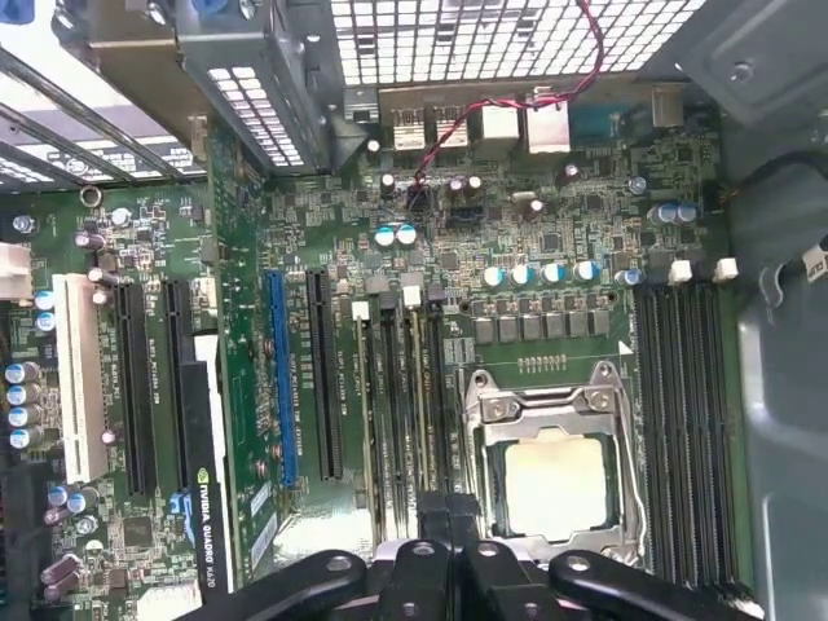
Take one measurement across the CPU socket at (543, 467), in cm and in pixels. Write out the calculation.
Actual span ~ 7.3 cm
Edge pixels: (471, 473), (632, 461)
Span in the image = sqrt((632 - 471)**2 + (473 - 461)**2) = 161 px
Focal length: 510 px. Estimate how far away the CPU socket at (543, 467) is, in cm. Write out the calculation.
Distance = focal length * actual span / span in the image = 510 * 7.3 / 161 = 23.1 cm
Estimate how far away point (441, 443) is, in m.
0.23
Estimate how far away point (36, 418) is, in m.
0.21
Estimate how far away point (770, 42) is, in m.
0.15
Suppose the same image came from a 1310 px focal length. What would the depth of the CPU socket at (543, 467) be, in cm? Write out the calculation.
Distance = focal length * actual span / span in the image = 1310 * 7.3 / 161 = 59.4 cm
